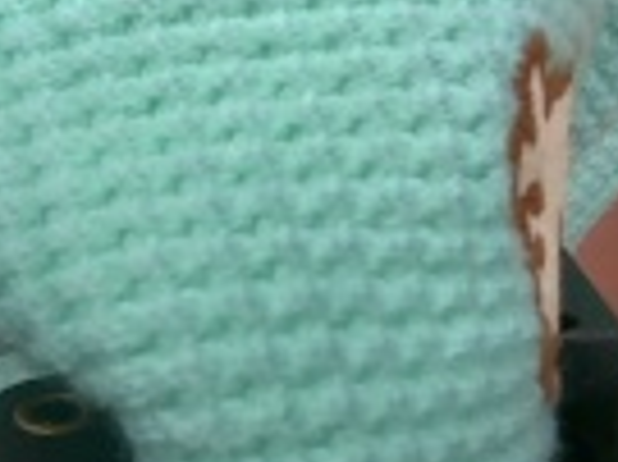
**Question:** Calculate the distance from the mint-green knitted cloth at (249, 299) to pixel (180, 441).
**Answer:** 1.1 cm

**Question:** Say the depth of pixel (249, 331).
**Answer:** 6.6 cm

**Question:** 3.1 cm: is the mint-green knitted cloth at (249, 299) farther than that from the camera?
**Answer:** yep

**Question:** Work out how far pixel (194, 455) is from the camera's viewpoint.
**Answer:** 6.6 cm

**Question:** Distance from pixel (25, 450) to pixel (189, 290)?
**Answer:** 1.9 cm

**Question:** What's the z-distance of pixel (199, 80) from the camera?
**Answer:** 6.8 cm

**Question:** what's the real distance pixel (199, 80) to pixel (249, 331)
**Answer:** 1.7 cm

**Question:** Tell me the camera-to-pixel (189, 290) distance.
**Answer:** 6.6 cm

